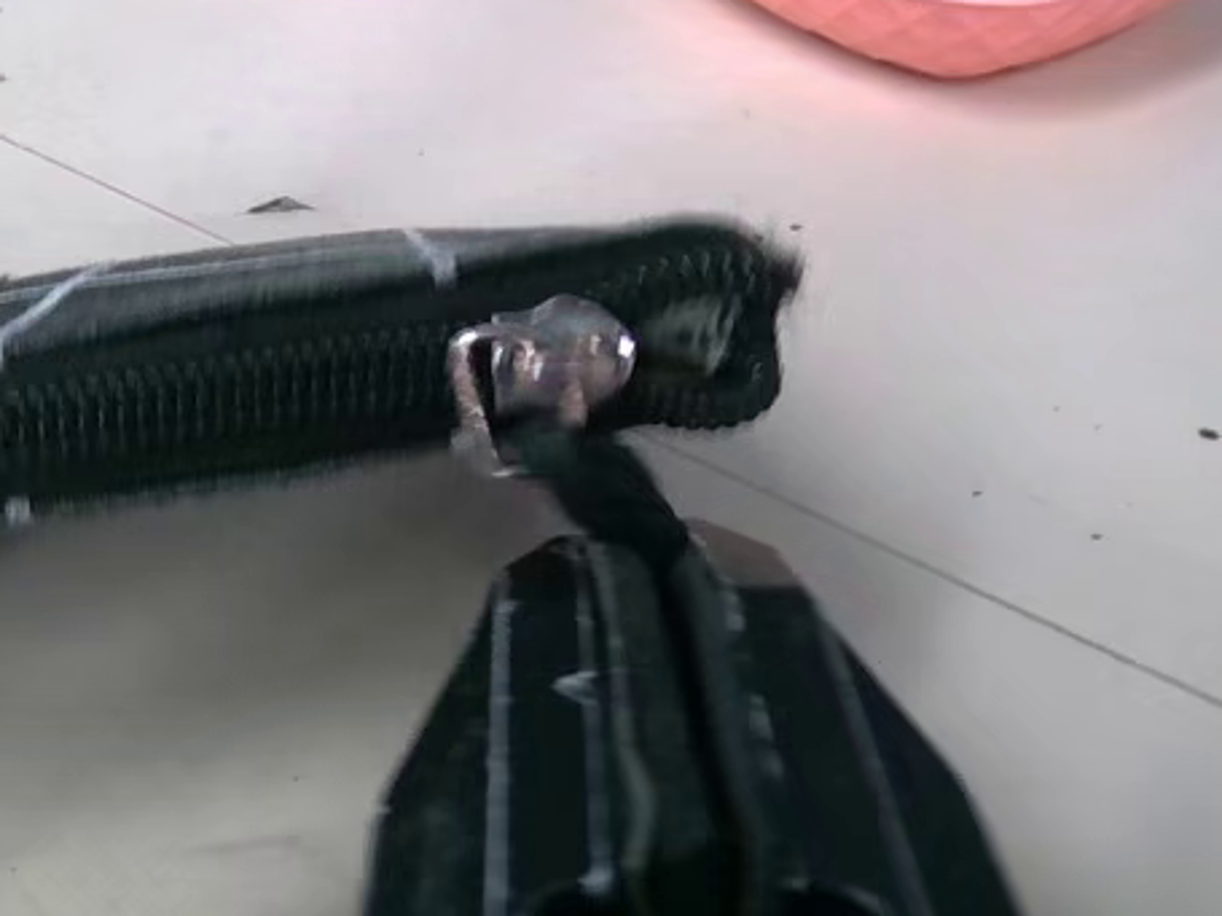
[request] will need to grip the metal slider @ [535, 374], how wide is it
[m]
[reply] 0.011
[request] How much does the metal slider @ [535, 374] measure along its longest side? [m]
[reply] 0.016
